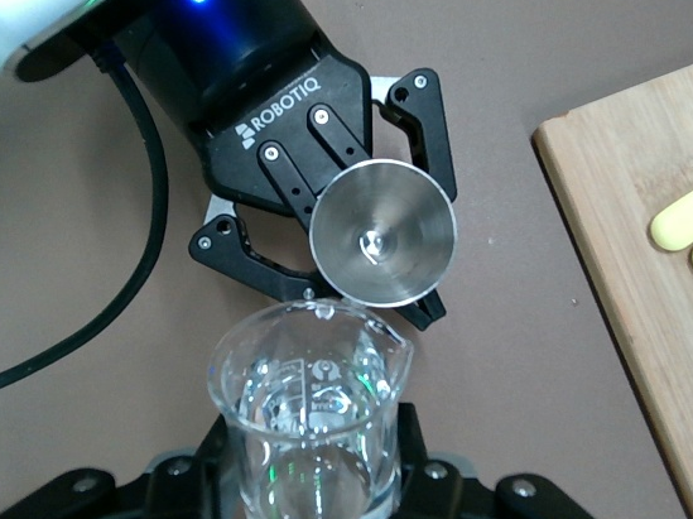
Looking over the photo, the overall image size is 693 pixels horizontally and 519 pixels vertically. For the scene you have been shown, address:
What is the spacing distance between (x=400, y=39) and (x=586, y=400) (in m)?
0.24

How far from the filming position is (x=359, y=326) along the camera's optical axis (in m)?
0.15

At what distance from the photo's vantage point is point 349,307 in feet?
0.49

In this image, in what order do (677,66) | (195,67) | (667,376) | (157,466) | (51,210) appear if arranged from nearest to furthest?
(157,466), (195,67), (667,376), (677,66), (51,210)

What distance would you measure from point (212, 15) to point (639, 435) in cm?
29.1

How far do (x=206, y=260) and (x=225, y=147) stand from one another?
0.05 metres

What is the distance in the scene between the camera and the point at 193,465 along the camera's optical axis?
0.387ft

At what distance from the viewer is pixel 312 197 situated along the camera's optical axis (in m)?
0.19

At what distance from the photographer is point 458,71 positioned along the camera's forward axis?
0.29m

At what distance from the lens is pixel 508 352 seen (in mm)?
275

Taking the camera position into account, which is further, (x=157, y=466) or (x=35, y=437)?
(x=35, y=437)

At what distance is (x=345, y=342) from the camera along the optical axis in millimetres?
143

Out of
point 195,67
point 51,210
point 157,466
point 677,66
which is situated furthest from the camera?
point 51,210

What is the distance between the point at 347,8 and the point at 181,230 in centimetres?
17.2

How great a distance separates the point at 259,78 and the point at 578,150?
181 mm

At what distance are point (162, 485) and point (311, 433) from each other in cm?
3.7

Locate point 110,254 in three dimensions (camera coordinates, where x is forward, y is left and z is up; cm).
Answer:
(30.2, 14.5, 0.3)

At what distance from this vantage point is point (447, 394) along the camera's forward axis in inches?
10.88

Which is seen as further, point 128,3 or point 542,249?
point 542,249

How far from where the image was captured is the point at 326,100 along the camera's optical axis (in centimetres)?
18.6

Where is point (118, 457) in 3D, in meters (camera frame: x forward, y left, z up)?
(0.291, 0.135, -0.117)

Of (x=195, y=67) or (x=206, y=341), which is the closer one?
(x=195, y=67)

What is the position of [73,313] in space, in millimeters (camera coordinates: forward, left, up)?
(301, 167, -33)
